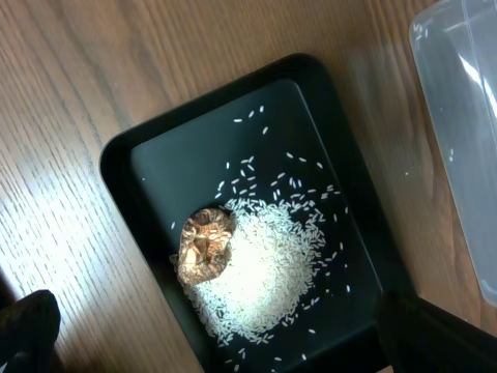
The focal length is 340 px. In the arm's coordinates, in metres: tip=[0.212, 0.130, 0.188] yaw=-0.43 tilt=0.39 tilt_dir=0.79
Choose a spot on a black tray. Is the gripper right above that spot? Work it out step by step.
Black tray: pixel (164, 160)
Where the gripper would land: (184, 205)
Error right in the picture ≈ -0.017 m
Error up in the picture ≈ 0.039 m
Picture right, in the arm's axes = (cos(yaw), sin(yaw)) = (cos(-0.43), sin(-0.43)) = (0.909, -0.417)
Picture up, in the arm's axes = (-sin(yaw), cos(yaw)) = (0.417, 0.909)
Move = error right × picture right + error up × picture up = -0.017 × (0.909, -0.417) + 0.039 × (0.417, 0.909) = (0.001, 0.043) m
New position = tip + move = (0.212, 0.130) + (0.001, 0.043) = (0.213, 0.173) m
Length of the move = √(0.001² + 0.043²) = 0.043 m
Lined up (within 0.02 m)? 0.043 ≥ 0.02, so no
